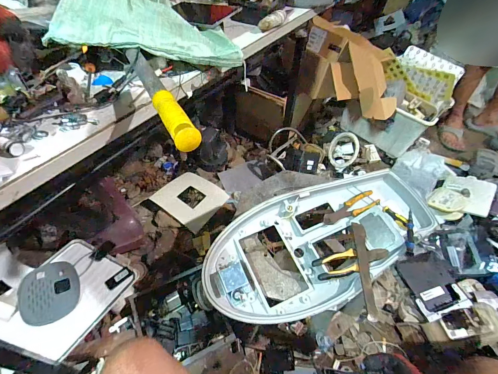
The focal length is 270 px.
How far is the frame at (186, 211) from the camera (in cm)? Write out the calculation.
Opposite edges: (167, 183), (211, 218)
True size ≈ 24.3 cm
Apparent size = sqrt((211 - 167)^2 + (218 - 183)^2) = 56 px
Depth = focal length * true size / apparent size = 270 * 24.3 / 56 = 117.2 cm
